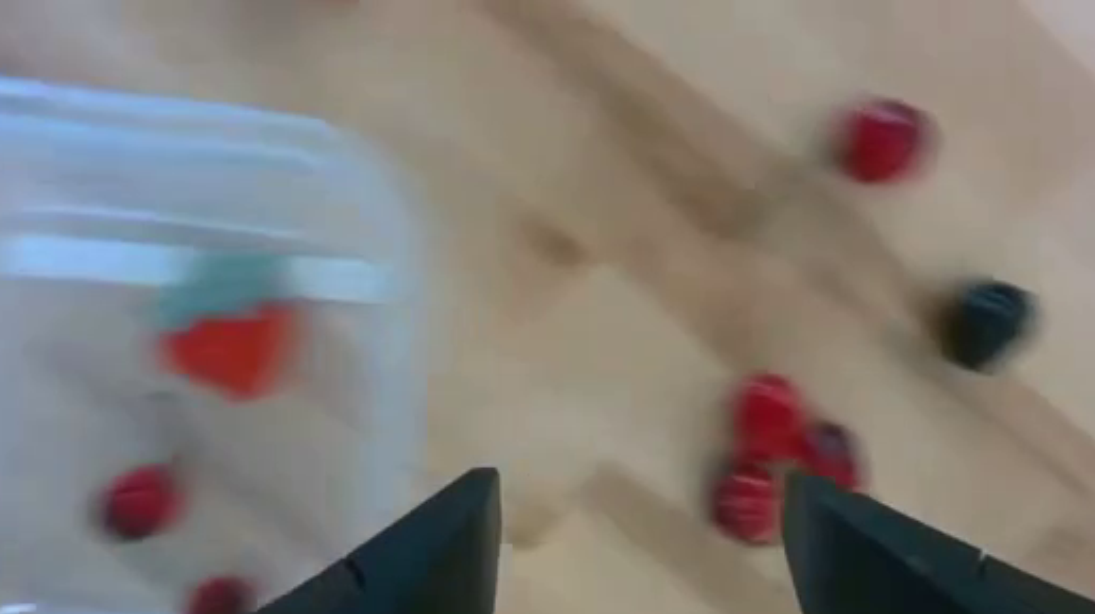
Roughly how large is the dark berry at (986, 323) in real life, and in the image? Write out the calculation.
Real size: about 2.8 cm
Edges: (986, 281), (986, 370)
Size in the image = 370 - 281 = 89 px
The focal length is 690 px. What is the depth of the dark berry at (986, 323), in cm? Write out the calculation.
Distance from the camera = focal length * real size / size in the image = 690 * 2.8 / 89 = 21.7 cm
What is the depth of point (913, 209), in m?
0.22
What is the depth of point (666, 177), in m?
0.21
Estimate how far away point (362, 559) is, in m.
0.07
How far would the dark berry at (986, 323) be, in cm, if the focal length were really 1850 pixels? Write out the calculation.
Distance from the camera = focal length * real size / size in the image = 1850 * 2.8 / 89 = 58.2 cm
